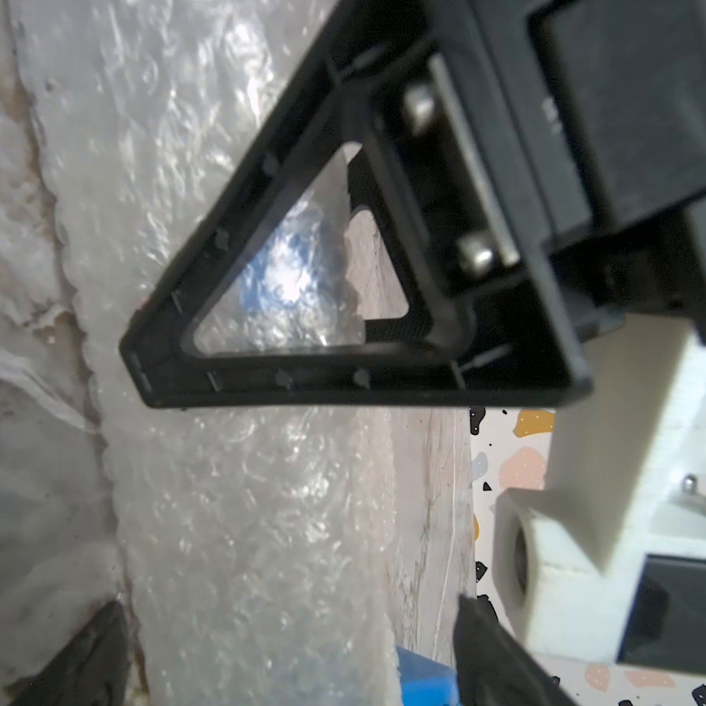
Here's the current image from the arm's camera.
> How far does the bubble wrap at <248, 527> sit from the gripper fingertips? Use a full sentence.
Right now, the bubble wrap at <248, 527> is 22 millimetres from the gripper tips.
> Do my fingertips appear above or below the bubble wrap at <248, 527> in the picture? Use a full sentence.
In the picture, the fingertips are below the bubble wrap at <248, 527>.
